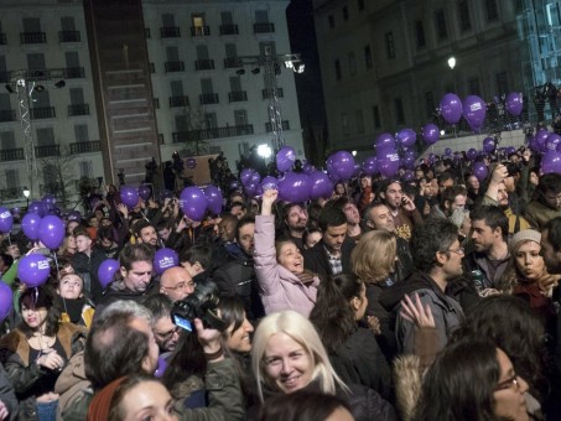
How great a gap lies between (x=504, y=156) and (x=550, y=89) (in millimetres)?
7651

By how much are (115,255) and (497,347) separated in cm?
598

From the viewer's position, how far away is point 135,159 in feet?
71.5

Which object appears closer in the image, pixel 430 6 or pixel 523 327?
pixel 523 327

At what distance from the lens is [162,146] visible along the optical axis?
5606 centimetres

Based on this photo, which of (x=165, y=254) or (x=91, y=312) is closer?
(x=91, y=312)

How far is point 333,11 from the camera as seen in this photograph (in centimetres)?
5388

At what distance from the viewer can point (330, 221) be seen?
241 inches

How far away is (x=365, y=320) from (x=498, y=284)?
3.32 ft

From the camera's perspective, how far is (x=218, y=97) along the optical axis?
190 feet

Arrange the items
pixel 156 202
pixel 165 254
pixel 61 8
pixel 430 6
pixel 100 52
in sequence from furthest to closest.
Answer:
1. pixel 61 8
2. pixel 430 6
3. pixel 100 52
4. pixel 156 202
5. pixel 165 254

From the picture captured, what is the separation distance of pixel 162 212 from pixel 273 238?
5851 millimetres

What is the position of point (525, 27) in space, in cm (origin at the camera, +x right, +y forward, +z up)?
(1042, 3487, 777)

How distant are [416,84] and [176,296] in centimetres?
4382

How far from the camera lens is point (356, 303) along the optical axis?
4243mm

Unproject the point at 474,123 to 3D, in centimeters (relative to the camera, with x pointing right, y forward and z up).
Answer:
(291, 1232, 131)

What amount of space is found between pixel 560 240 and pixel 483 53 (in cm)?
3910

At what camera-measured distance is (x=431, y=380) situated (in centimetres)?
263

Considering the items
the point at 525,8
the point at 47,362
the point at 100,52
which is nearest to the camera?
the point at 47,362

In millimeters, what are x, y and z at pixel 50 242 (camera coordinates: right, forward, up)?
(-2345, 8525, -322)

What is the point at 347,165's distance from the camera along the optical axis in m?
11.1

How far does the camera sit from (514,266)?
14.7ft

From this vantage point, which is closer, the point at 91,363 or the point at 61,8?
the point at 91,363
